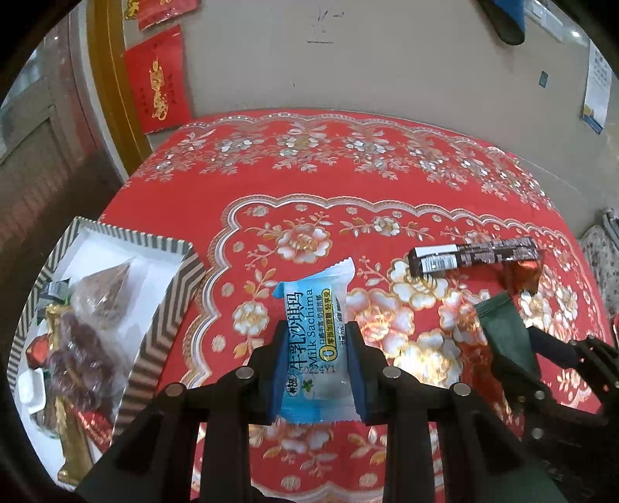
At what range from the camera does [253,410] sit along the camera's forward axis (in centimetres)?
6.2

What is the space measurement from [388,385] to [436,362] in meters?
0.115

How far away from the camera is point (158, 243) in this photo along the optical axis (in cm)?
16.8

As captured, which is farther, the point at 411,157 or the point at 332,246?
the point at 411,157

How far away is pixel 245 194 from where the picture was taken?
9.85 inches

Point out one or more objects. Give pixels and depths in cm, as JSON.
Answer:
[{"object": "striped tray", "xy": [162, 309], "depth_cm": 13.4}, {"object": "light blue Milk Sachima packet", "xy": [313, 341], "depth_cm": 11.0}]

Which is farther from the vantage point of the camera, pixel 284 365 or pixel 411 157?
pixel 411 157

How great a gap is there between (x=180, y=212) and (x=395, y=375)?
0.263 metres

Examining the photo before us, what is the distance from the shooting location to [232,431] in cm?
4.8

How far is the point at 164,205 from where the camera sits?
0.795 feet

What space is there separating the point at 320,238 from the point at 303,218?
0.102 ft

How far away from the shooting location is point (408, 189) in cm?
26.8

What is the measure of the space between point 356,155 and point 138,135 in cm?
56.3

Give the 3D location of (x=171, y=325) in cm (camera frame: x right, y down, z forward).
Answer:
(-10.5, 4.4, 14.8)

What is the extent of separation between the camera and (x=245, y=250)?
8.08 inches

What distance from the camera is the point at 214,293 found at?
0.180 meters

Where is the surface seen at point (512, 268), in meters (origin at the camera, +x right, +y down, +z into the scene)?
(0.199, 0.003, 0.179)
